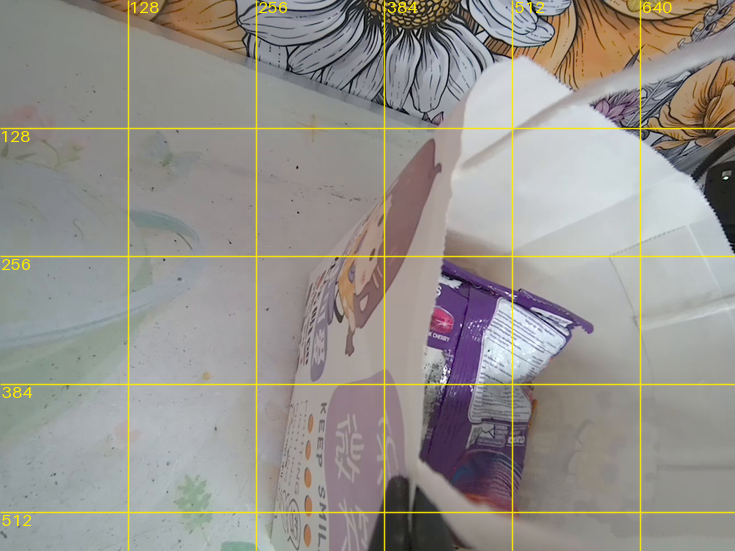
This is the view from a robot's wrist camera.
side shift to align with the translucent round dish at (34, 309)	26.1 cm left.
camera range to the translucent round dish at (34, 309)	26.4 cm.
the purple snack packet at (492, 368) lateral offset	4.3 cm right.
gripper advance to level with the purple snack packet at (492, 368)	9.1 cm.
